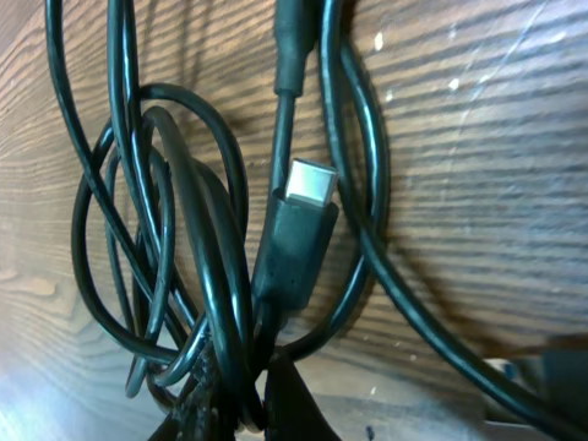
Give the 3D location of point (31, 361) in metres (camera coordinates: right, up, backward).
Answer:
(-0.228, -0.123, -0.325)

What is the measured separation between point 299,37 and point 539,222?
63 millimetres

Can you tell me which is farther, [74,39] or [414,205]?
[74,39]

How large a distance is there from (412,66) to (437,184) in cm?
2.6

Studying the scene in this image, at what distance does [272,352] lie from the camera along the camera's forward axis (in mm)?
87

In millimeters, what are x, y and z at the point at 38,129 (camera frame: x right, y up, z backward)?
(-159, 57, -234)

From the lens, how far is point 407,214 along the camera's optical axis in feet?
0.30

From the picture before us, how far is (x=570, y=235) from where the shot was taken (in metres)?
0.07

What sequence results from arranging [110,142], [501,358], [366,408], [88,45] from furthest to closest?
[88,45]
[110,142]
[366,408]
[501,358]

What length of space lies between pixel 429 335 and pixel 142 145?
90 millimetres

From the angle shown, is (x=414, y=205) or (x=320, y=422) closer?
(x=320, y=422)

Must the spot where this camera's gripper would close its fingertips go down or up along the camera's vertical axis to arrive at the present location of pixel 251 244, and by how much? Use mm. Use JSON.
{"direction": "up", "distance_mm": 27}

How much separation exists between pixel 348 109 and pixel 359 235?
0.03 metres

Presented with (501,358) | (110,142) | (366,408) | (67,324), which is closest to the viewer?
(501,358)

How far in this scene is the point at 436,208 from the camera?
0.09m

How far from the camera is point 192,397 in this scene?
6.6 centimetres

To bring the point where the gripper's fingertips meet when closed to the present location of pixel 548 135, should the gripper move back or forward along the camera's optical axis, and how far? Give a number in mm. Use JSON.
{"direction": "back", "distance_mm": 21}

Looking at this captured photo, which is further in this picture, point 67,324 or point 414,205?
point 67,324

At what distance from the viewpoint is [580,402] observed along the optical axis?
0.251 feet

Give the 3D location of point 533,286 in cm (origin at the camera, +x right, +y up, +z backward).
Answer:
(4.5, -1.2, -7.8)

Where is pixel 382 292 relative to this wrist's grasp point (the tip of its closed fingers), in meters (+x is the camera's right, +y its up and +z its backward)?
(0.030, 0.017, -0.004)

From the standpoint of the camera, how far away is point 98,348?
0.722ft

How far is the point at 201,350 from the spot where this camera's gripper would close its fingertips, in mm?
15

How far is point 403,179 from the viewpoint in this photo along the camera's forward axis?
9.1cm

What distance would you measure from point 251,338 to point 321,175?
0.04m

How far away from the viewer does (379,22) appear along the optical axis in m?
0.09
